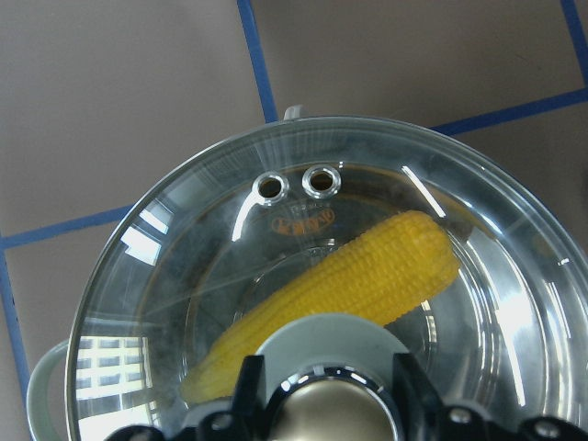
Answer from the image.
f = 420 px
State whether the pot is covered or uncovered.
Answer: covered
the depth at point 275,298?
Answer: 249 mm.
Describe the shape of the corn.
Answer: The corn is long and roughly cylindrical, with rounded ends.
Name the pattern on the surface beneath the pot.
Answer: blue grid lines
